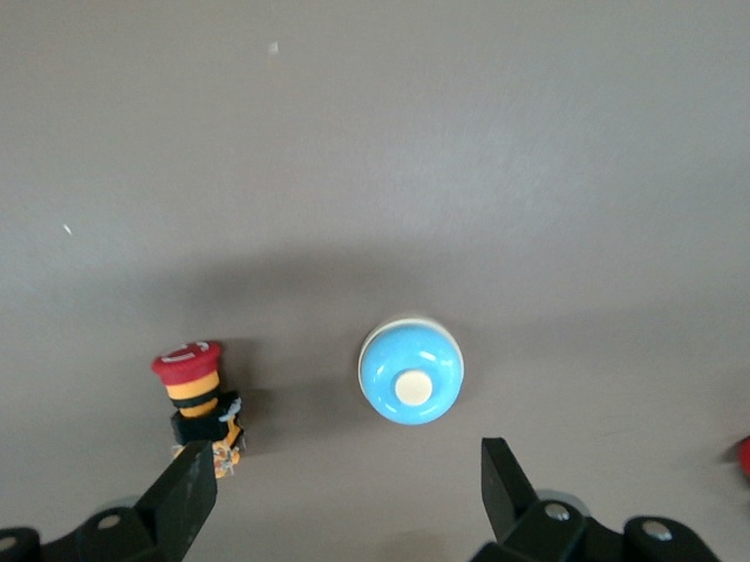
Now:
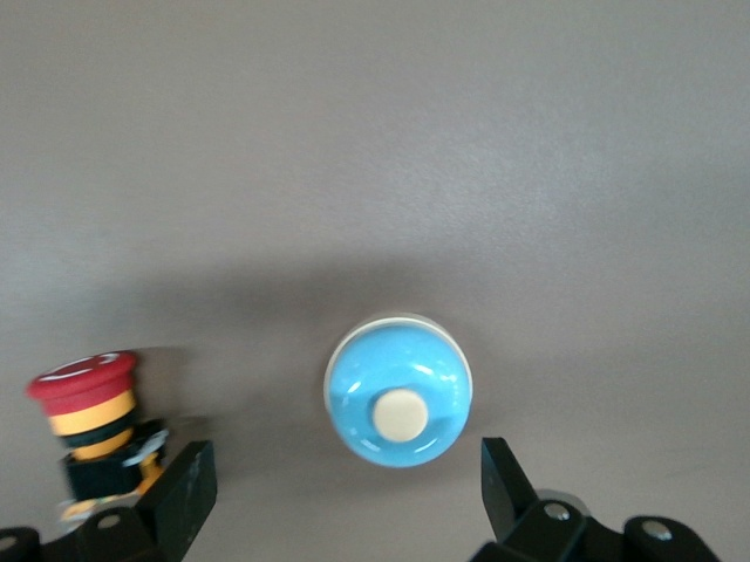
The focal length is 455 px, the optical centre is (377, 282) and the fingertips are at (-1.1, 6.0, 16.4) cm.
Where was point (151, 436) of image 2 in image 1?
[233, 402]
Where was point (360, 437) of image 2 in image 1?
[385, 403]
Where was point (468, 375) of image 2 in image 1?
[460, 360]
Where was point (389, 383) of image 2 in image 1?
[406, 366]
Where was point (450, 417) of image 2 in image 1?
[448, 389]
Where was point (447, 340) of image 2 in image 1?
[446, 336]
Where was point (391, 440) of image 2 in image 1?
[408, 404]
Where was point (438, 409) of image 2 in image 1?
[440, 383]
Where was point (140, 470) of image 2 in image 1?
[227, 424]
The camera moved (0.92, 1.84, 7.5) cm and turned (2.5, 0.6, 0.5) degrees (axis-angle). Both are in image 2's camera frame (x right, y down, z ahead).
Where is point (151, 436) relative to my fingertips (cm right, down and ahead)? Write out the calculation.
Same point in image 1: (233, 402)
Lens distortion: small
Without the rotation = (233, 402) rotated by (-2.5, -0.6, -0.5) degrees = (227, 425)
Shift in x = 227 - 151 = 76 px
Pixels from centre = 227 - 377 = -150 px
Depth = (focal length × move right - pixels from centre × move ahead) / shift = (455 × 0.92 - (-150) × 7.5) / 76 = (418.6 - (-1125)) / 76 = 1543.6 / 76 = 20.3 cm
Right of the camera = (x - centre x) × depth / focal length = (151 - 377) × 20.3 / 455 = -10.1 cm
Down from the camera = (y - centre y) × depth / focal length = (436 - 282) × 20.3 / 455 = 6.9 cm
From the fingertips = (right, down, depth) - fingertips = (-10.1, 6.9, 20.3) - (-1.1, 6.0, 16.4) = (-9.0, 0.9, 3.9) cm
Between the fingers? no
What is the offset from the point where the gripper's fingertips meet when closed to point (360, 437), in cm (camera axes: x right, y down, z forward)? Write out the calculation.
Same point in image 1: (385, 403)
Lens distortion: small
Without the rotation = (385, 403) rotated by (-2.5, -0.6, -0.5) degrees = (381, 424)
Shift in x = 381 - 360 = 21 px
Pixels from centre = 381 - 377 = 4 px
Depth = (focal length × move right - pixels from centre × move ahead) / shift = (455 × 0.92 - 4 × 7.5) / 21 = (418.6 - 30) / 21 = 388.6 / 21 = 18.5 cm
Right of the camera = (x - centre x) × depth / focal length = (360 - 377) × 18.5 / 455 = -0.7 cm
Down from the camera = (y - centre y) × depth / focal length = (437 - 282) × 18.5 / 455 = 6.3 cm
From the fingertips = (right, down, depth) - fingertips = (-0.7, 6.3, 18.5) - (-1.1, 6.0, 16.4) = (0.4, 0.3, 2.1) cm
Between the fingers? no
